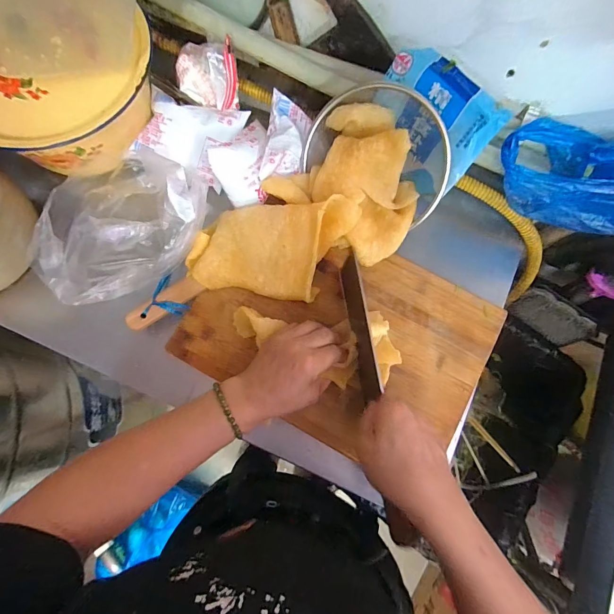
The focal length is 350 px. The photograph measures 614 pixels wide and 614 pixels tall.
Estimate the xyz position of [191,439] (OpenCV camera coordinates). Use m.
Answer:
(-0.110, 0.127, 0.337)

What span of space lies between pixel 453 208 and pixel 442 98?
0.602 ft

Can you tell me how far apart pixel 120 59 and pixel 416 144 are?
13.93 inches

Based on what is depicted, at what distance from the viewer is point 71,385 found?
750 mm

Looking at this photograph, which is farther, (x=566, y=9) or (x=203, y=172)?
(x=203, y=172)

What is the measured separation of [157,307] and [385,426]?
0.989 feet

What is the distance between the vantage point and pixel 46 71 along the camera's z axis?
0.341 meters

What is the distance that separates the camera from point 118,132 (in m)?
0.429

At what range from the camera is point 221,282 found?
0.436 m

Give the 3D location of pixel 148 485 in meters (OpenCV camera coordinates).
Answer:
(-0.142, 0.160, 0.318)

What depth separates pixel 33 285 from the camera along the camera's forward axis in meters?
0.480

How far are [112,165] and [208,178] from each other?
4.80 inches

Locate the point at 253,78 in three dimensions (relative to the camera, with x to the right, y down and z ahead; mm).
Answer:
(-80, -341, 528)

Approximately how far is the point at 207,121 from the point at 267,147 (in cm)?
9.3

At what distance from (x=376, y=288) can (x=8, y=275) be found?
46.5 centimetres

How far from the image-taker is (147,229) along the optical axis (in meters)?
0.475

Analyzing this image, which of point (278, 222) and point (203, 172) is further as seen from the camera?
point (203, 172)

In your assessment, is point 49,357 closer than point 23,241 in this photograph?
No

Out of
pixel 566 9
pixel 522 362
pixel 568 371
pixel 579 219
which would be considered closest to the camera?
pixel 566 9

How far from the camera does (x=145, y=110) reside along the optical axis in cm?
46.2

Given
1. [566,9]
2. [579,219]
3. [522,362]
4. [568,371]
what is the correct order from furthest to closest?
[522,362], [568,371], [579,219], [566,9]

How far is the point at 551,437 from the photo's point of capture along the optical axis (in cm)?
58.7

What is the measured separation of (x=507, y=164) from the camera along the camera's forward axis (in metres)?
0.406
